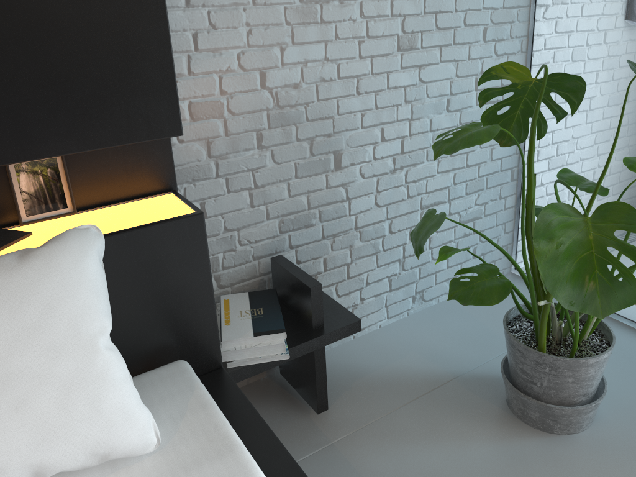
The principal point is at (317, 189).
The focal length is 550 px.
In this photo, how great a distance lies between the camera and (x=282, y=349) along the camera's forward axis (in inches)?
59.3

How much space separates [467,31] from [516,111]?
0.49 meters

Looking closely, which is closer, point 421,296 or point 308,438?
point 308,438

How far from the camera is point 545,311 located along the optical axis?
150 cm

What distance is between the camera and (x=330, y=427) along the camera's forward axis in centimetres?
167

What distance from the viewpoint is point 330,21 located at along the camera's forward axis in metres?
1.70

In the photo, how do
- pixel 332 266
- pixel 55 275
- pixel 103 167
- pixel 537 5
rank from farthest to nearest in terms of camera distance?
1. pixel 537 5
2. pixel 332 266
3. pixel 103 167
4. pixel 55 275

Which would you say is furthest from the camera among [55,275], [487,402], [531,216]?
[487,402]

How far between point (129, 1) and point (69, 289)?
63 cm

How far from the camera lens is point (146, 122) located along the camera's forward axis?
4.22ft

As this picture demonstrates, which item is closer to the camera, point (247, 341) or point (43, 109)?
point (43, 109)

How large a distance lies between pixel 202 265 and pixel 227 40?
2.09 ft

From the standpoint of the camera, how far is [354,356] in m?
2.00

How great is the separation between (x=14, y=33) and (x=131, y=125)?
30 cm

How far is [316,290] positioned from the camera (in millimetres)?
1596

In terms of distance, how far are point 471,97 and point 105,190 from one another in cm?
139

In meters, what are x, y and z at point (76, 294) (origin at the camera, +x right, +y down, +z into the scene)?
(-0.44, 0.19, 1.01)

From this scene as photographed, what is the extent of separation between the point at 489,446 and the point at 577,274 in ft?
2.55

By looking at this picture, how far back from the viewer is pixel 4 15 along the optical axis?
3.56ft

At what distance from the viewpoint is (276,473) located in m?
1.11

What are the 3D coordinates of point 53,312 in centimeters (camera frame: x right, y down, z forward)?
(-47, 22, 97)

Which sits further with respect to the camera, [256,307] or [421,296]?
[421,296]

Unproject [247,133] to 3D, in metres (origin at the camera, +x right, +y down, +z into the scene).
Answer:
(-0.21, -0.17, 1.64)
